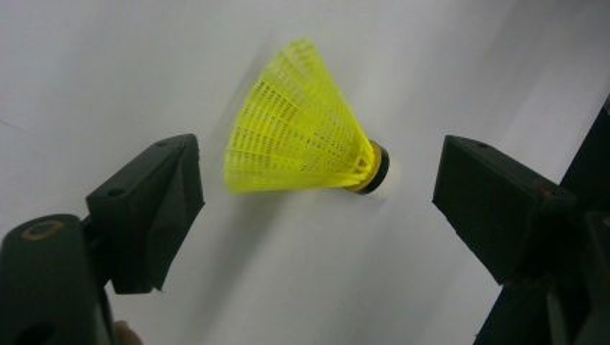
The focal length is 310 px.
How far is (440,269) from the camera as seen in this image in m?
0.19

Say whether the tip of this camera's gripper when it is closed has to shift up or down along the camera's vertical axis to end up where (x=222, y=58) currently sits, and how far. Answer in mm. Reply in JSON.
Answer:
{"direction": "up", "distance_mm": 50}

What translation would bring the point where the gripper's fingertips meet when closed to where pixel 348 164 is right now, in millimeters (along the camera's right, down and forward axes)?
(15, 1, 34)

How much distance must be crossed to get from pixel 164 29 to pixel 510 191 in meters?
0.15

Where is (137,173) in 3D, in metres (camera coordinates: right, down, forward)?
(-0.042, 0.000, 0.077)

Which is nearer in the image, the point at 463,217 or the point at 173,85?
the point at 463,217

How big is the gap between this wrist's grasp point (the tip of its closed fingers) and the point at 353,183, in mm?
43

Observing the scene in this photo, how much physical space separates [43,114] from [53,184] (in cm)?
3.1

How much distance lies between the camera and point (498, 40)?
0.18 meters

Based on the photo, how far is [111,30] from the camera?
136 millimetres

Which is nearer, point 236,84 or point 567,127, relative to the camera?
point 236,84

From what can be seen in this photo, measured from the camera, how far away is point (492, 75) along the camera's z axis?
18.1 centimetres

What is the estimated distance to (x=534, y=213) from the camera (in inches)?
2.64

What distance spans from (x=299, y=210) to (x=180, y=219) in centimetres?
8.5

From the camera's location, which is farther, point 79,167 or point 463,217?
point 79,167

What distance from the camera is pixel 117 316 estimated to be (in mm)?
153

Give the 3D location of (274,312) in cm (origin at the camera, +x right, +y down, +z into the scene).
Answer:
(-1.7, 7.7, 17.1)

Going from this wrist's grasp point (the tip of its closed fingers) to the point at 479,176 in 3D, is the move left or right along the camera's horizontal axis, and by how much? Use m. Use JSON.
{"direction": "right", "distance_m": 0.042}

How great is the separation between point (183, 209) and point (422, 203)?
0.453ft

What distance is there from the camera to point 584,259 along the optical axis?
0.06m

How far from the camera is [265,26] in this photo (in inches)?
5.89

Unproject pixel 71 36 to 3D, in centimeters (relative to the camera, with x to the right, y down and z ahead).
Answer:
(-10.0, -5.8, 13.3)

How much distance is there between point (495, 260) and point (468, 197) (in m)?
0.02

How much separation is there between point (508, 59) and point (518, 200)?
5.91 inches

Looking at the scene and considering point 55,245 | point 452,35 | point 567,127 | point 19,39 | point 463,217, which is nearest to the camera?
point 55,245

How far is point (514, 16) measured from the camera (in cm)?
17.9

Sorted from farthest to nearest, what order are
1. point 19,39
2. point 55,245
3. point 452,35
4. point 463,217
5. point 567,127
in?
1. point 567,127
2. point 452,35
3. point 19,39
4. point 463,217
5. point 55,245
